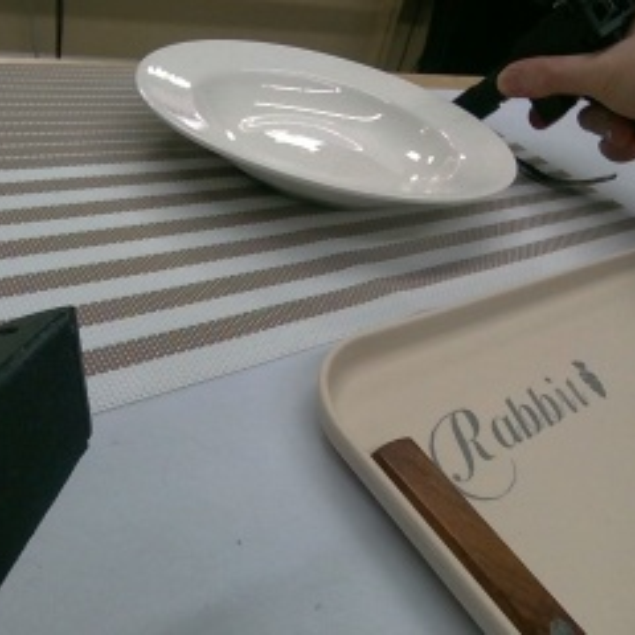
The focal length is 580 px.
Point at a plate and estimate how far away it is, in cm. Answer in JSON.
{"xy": [337, 130], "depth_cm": 37.5}
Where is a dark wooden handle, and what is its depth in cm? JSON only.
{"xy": [506, 580], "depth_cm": 13.9}
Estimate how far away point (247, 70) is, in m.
0.365
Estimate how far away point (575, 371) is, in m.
0.234
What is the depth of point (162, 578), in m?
0.135
